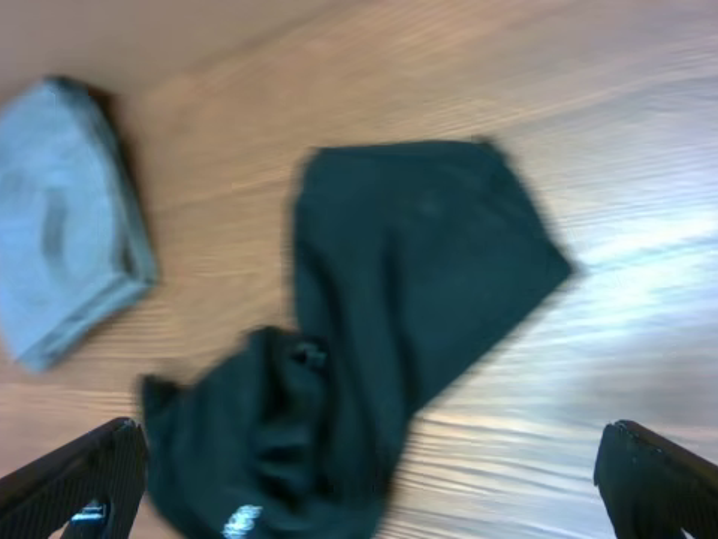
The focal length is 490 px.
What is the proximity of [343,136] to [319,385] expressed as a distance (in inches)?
8.80

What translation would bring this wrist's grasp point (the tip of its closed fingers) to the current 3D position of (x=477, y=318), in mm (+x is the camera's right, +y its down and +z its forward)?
(85, 1, 257)

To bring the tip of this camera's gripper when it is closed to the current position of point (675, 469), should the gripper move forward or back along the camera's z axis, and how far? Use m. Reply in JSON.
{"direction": "back", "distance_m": 0.024}

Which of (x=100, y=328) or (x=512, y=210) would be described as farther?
(x=100, y=328)

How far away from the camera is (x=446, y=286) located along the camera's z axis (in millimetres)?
361

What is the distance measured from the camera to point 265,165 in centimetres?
49.1

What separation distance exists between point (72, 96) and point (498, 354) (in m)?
0.56

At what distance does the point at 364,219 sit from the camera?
1.333ft

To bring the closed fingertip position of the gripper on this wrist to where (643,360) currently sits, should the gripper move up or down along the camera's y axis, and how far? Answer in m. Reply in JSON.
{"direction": "down", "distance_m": 0.023}

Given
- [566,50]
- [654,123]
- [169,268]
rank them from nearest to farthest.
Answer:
1. [654,123]
2. [566,50]
3. [169,268]

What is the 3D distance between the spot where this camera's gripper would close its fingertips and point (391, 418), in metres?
0.28

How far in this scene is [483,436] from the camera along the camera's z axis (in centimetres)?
34.7

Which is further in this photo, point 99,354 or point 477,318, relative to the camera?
point 99,354

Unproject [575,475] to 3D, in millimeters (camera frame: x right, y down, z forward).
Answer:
(142, 135, 313)

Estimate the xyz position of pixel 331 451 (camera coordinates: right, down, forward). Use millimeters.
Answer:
(-20, 130, 347)

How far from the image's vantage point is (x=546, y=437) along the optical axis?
1.066 ft

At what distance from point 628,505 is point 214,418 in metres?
0.40

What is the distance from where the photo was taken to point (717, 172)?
29.1cm

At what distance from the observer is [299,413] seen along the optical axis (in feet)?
1.17

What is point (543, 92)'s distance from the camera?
0.35 m

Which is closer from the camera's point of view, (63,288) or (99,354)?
(63,288)

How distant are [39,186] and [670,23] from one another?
661 mm

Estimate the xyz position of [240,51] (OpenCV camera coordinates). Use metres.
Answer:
(-0.130, -0.238, 0.530)

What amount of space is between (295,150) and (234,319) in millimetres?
178

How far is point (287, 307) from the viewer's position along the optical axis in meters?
0.45

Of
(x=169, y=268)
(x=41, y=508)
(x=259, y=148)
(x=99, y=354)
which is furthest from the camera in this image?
(x=99, y=354)

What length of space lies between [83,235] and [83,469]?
0.55 metres
